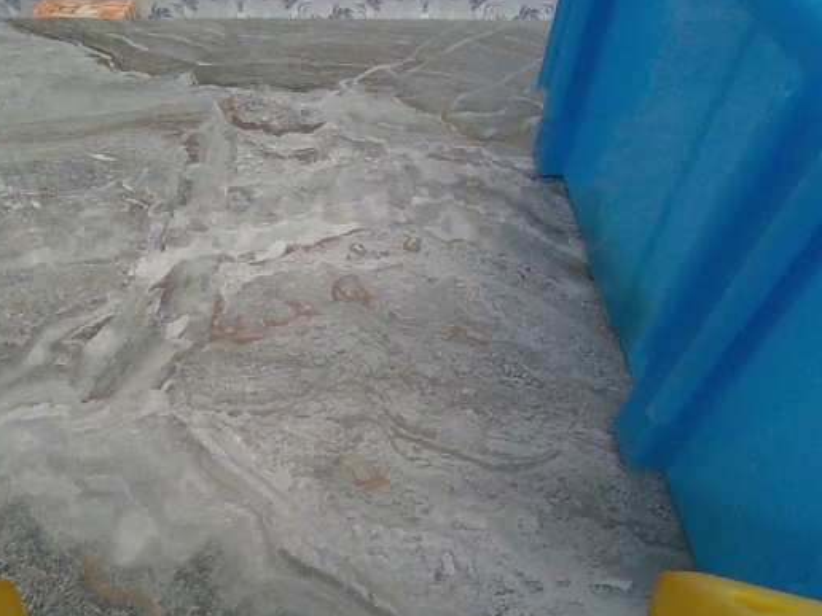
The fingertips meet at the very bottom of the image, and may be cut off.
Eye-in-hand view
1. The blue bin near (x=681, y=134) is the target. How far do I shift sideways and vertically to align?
right: 8.8 cm and up: 6.0 cm
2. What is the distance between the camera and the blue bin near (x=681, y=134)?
15.5 cm
